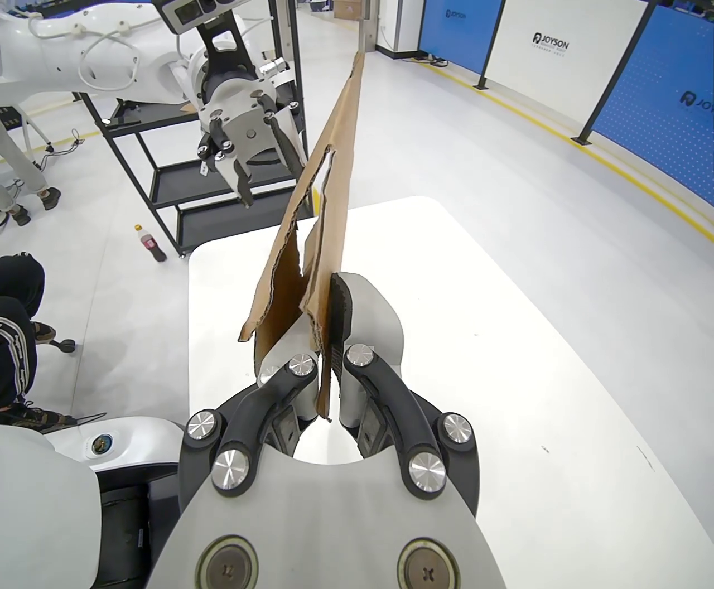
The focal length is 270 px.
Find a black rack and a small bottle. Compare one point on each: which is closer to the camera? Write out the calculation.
Black rack: pixel (152, 116), depth: about 95.7 cm
Small bottle: pixel (152, 242), depth: about 143.7 cm
Compare the depths: 95.7 < 143.7
Answer: black rack
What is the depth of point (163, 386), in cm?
109.9
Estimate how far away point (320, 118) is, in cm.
244.2
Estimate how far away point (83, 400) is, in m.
1.09
